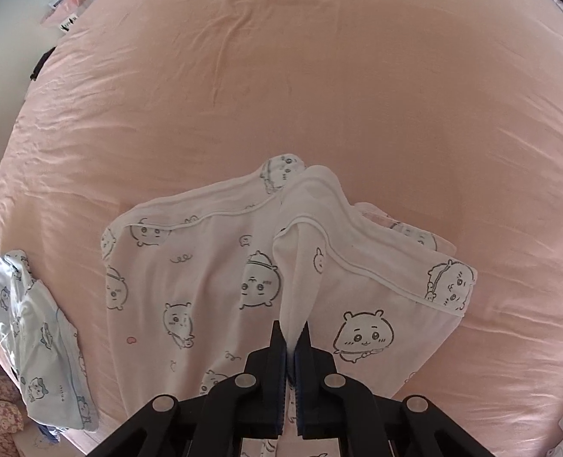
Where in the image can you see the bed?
(335, 89)

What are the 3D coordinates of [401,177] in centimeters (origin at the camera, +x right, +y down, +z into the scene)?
(9.9, -4.5, 20.4)

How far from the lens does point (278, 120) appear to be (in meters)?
0.236

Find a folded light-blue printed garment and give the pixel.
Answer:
[35,338]

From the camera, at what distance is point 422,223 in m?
0.194

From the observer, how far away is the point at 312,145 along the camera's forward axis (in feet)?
0.741

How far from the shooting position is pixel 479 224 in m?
0.181

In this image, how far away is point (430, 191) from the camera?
19.6 centimetres

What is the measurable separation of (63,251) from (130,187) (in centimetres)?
16.5

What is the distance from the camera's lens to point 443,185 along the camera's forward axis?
0.194 metres

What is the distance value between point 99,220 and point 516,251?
44.4 centimetres

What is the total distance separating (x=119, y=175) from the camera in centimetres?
27.5

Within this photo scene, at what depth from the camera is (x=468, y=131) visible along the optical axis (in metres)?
0.190

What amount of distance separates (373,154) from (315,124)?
0.193 ft

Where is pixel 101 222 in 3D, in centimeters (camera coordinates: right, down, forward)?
(-22.0, -1.4, 27.2)
